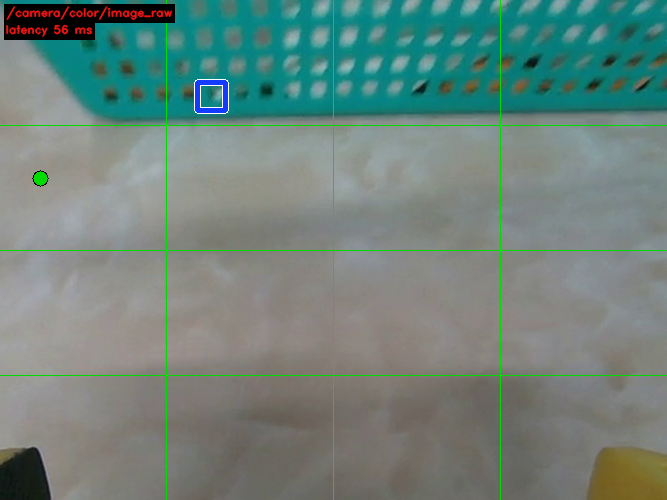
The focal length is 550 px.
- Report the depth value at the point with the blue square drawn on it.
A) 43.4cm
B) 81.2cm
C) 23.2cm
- C
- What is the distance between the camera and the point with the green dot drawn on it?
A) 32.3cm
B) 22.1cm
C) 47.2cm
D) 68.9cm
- B
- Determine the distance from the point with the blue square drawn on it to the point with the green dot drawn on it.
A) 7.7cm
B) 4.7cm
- A
